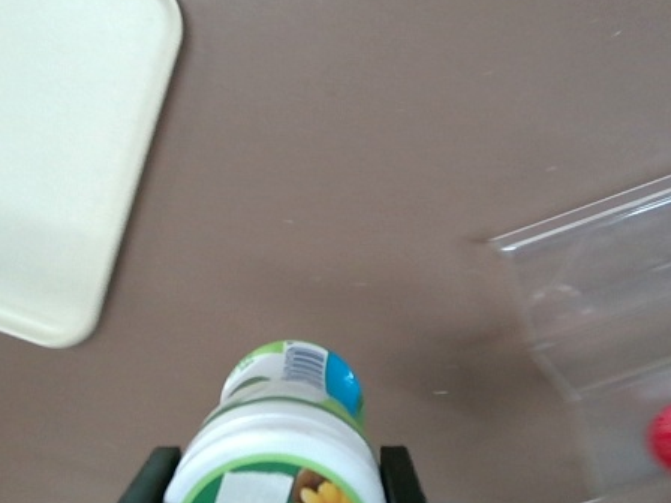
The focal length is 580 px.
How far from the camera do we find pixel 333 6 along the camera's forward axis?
1.247 ft

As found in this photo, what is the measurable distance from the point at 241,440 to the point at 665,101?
1.299 feet

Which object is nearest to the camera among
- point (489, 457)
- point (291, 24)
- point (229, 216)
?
point (291, 24)

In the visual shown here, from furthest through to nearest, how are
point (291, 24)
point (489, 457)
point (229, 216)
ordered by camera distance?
point (489, 457) → point (229, 216) → point (291, 24)

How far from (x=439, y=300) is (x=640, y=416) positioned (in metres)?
0.19

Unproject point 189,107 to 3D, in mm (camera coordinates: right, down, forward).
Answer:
(-99, -98, 390)

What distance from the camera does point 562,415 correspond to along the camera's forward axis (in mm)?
450

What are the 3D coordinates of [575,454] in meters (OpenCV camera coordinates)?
(0.191, 0.162, 0.458)

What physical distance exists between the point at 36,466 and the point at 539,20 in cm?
49.7

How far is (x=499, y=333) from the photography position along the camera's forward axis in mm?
434

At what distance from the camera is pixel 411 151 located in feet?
1.32

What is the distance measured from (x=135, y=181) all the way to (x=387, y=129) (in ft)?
0.58

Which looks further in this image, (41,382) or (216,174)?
(41,382)

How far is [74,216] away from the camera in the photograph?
40.1 centimetres

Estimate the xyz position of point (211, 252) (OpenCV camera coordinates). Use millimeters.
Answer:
(-89, 1, 412)

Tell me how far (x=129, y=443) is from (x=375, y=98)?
0.32 meters

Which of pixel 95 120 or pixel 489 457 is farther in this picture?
pixel 489 457

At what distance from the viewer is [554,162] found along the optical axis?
40.7cm

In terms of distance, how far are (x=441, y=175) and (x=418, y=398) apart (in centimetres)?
17.1

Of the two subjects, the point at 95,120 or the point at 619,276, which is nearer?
the point at 95,120

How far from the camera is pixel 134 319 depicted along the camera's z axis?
1.383 feet

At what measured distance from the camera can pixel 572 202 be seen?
1.359 feet

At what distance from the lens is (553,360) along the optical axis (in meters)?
0.44
